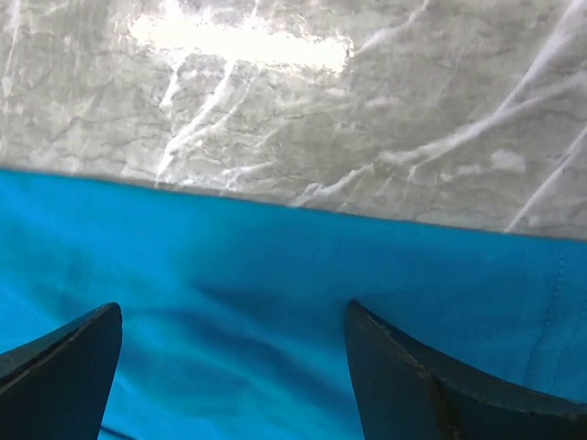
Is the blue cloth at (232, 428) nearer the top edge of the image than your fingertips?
no

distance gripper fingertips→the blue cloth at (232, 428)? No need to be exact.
70 millimetres

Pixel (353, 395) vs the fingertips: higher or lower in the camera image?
lower

